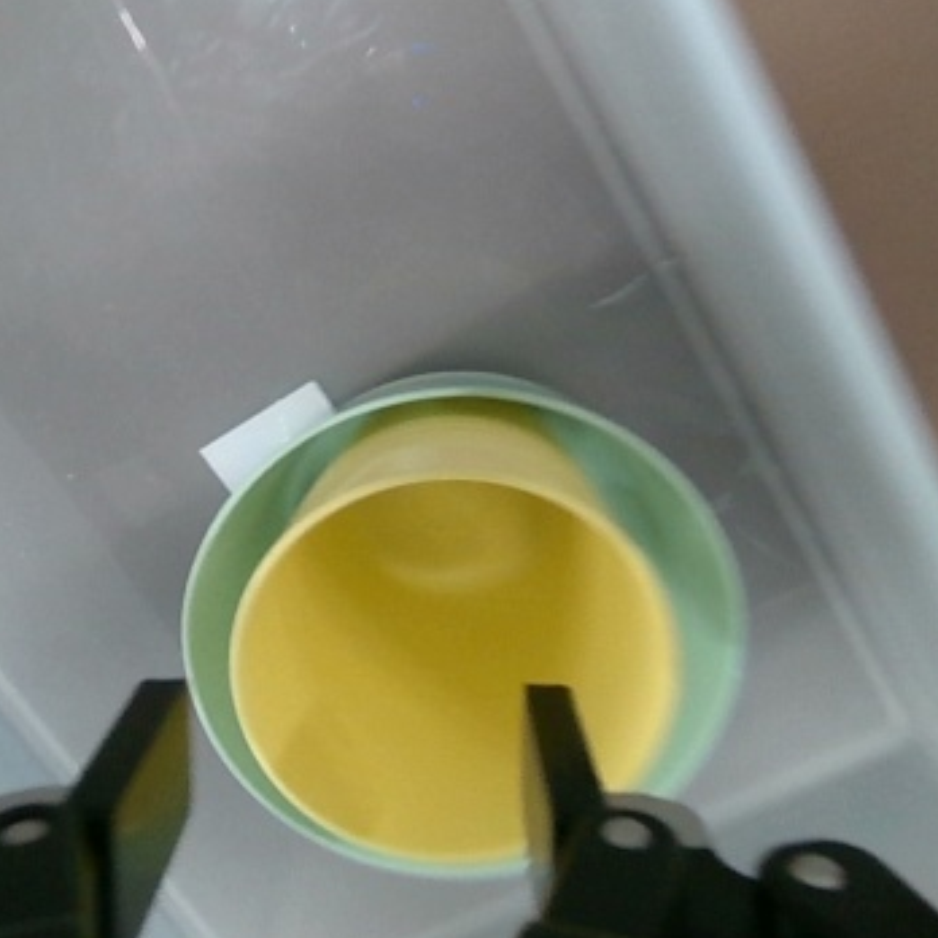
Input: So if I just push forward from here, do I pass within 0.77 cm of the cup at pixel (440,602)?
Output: No
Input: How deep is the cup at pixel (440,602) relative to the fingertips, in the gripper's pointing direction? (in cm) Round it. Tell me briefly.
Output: About 9 cm.
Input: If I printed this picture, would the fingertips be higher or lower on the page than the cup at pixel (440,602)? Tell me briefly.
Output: The fingertips are lower in the picture.
